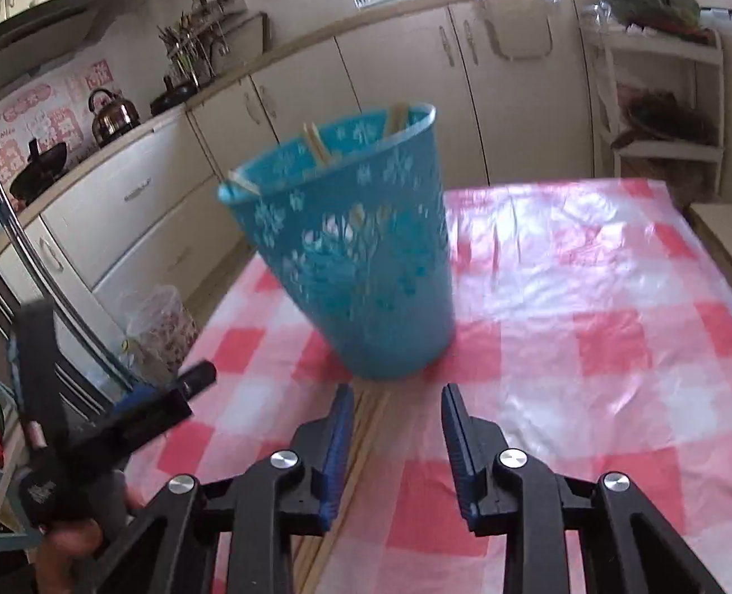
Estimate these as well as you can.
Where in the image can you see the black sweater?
no black sweater in view
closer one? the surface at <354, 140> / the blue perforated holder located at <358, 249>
the blue perforated holder located at <358, 249>
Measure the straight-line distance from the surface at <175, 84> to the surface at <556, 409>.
~180.7 cm
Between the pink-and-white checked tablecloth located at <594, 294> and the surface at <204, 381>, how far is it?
~30.6 cm
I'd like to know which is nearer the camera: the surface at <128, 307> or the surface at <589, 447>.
the surface at <589, 447>
